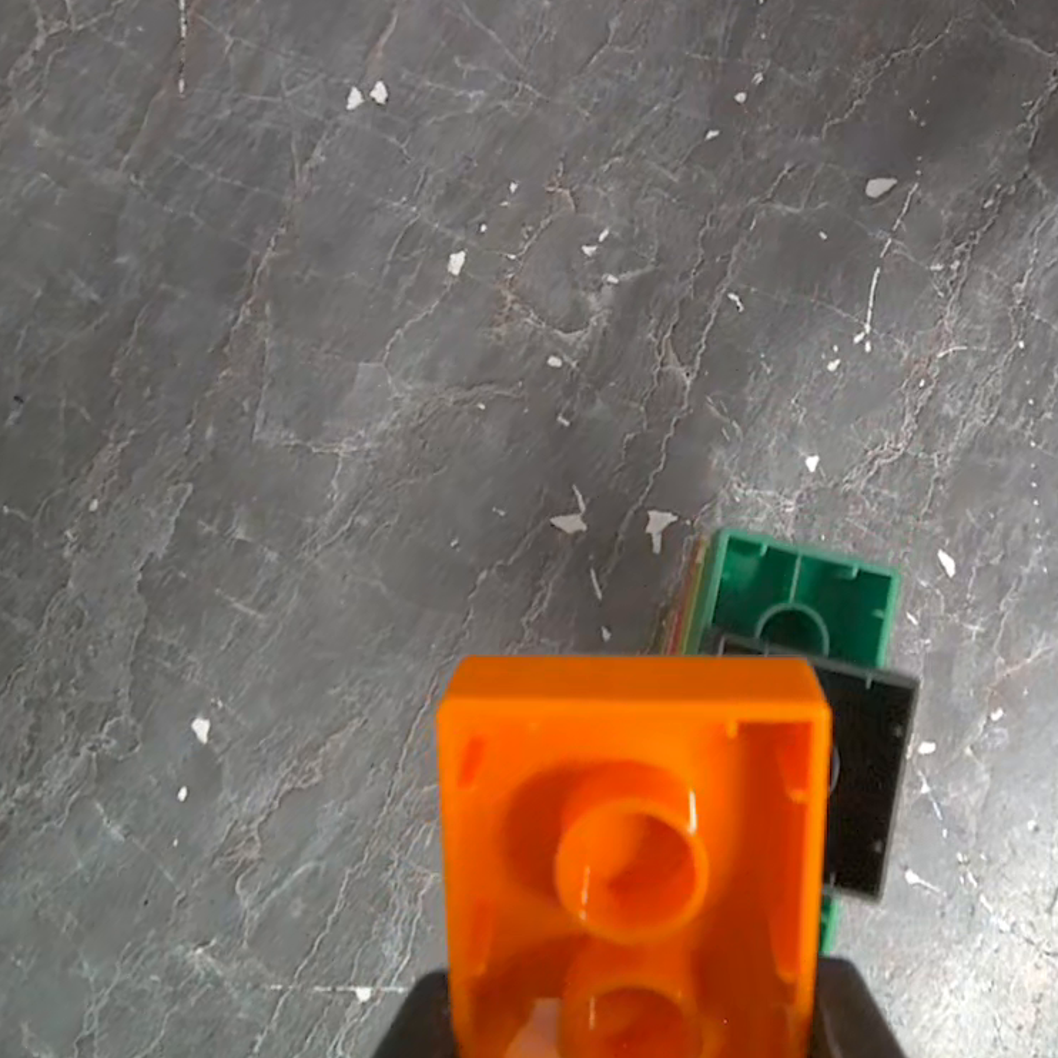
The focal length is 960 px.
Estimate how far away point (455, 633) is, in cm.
26.1
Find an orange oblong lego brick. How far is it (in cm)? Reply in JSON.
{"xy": [630, 782], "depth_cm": 7.3}
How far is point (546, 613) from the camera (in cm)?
26.3
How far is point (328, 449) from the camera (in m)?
0.27
